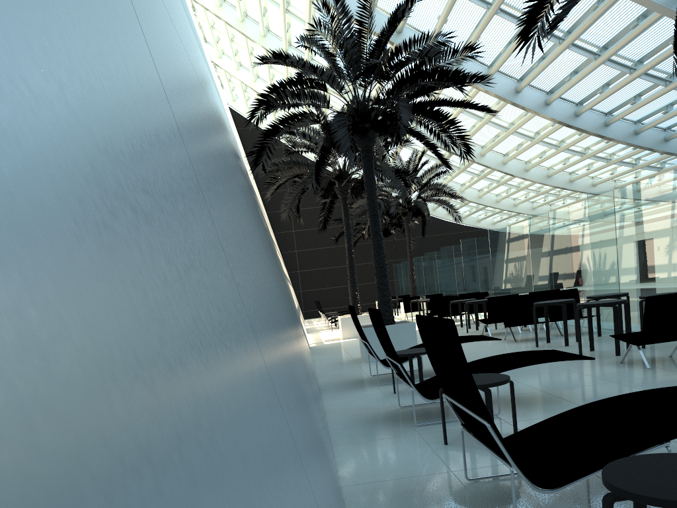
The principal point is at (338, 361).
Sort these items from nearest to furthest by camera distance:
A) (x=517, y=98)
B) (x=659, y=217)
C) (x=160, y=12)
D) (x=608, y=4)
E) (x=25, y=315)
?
(x=25, y=315) → (x=160, y=12) → (x=659, y=217) → (x=608, y=4) → (x=517, y=98)

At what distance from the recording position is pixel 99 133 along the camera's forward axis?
76 cm

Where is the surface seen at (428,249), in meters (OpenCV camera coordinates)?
(5.61, -6.98, 35.84)

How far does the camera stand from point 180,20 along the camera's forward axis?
17.9 feet

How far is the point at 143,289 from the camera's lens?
71cm

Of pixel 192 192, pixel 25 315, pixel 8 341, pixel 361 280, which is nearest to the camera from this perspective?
pixel 8 341

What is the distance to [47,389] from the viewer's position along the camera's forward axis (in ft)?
1.25

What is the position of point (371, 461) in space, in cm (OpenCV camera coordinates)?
(26, 79, 457)

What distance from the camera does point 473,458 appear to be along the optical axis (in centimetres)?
434

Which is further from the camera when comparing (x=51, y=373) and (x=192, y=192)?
(x=192, y=192)

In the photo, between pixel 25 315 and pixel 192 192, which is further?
pixel 192 192

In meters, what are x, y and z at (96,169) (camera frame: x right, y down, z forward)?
(-0.29, -0.23, 0.69)

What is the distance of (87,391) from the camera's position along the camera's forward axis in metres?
0.44

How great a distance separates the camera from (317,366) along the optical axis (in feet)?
36.8

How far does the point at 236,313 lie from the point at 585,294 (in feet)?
39.8

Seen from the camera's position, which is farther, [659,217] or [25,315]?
[659,217]

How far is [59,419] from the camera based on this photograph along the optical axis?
15.0 inches

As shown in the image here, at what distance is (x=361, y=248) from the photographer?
35547 millimetres

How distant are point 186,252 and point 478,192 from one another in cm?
3011

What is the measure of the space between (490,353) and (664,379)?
12.7ft

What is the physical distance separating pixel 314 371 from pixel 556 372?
382 cm

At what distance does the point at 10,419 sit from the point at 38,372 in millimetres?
59

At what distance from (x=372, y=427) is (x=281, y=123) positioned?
704 centimetres
